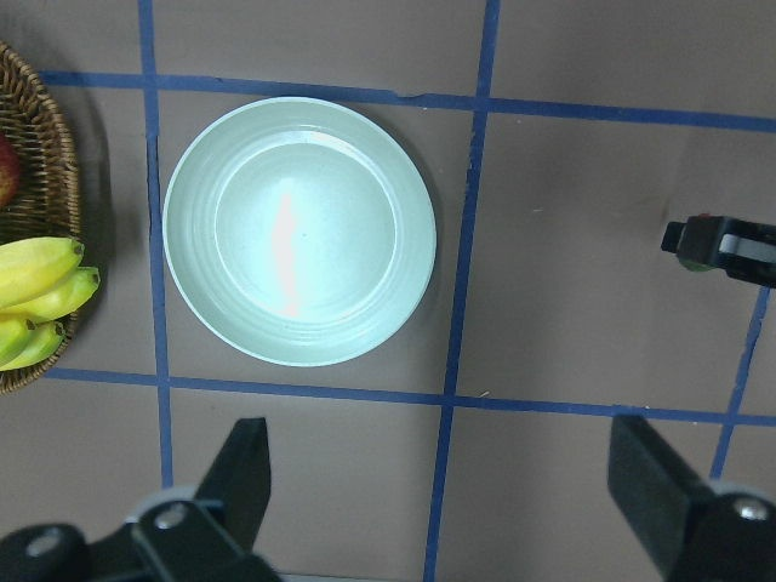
* **the plate_width (centimetres):** 19.7
* **the plate distance from lens (centimetres):** 42.7
